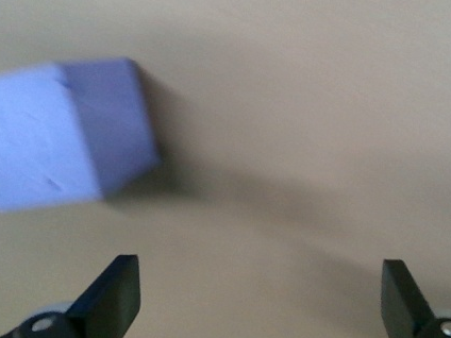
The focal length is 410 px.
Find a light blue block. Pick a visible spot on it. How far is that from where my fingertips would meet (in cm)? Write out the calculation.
Where the fingertips would meet: at (261, 279), depth ≈ 16.4 cm
Light blue block: at (57, 134), depth ≈ 17.5 cm
Ahead = object depth - fingertip depth = 17.5 - 16.4 = 1.1 cm
Right of the fingertips ≈ -8.8 cm
Down from the fingertips ≈ -5.8 cm
Straight-line distance = √(ahead² + right² + down²) = √(1.1² + (-8.8)² + (-5.8)²) = 10.6 cm
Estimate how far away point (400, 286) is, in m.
0.129
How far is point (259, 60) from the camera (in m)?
0.220
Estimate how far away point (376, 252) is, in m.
0.229
